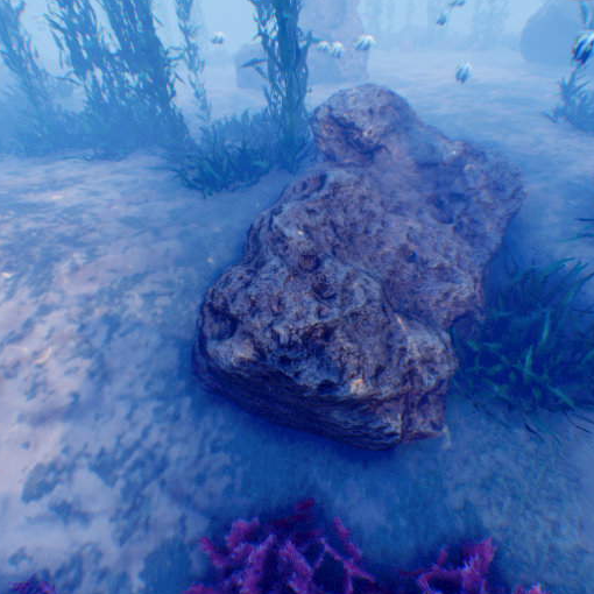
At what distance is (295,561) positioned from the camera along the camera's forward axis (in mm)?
3927

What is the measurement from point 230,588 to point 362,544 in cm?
149

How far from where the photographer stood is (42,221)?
23.7 feet

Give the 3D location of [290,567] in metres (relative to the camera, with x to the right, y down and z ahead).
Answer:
(-0.07, 2.79, 3.96)

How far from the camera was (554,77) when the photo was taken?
15572mm

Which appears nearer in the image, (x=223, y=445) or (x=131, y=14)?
(x=223, y=445)

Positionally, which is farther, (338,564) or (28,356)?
(28,356)

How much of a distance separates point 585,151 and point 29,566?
12.6m

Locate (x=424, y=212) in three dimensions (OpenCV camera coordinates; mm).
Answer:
(2135, -1432, 6273)

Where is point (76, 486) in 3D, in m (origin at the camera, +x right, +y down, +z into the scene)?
(-2.87, 2.44, 4.85)

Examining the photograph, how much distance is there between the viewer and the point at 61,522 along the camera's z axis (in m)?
4.66

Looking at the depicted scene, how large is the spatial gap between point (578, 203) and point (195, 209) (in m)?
7.57

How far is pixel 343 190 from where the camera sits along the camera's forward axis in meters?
5.74

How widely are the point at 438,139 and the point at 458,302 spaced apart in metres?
3.33

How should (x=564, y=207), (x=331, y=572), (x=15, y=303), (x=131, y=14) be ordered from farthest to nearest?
(x=131, y=14)
(x=564, y=207)
(x=15, y=303)
(x=331, y=572)

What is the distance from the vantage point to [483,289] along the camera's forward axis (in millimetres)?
6128

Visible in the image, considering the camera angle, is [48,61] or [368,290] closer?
[368,290]

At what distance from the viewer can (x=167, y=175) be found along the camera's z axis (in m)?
9.27

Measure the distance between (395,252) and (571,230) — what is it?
3.70m

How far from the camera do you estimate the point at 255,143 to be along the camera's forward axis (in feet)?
33.1

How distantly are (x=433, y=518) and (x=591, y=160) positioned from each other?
8.45 meters

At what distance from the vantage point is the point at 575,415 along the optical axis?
502cm

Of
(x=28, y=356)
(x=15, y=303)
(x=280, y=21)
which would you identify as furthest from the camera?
(x=280, y=21)
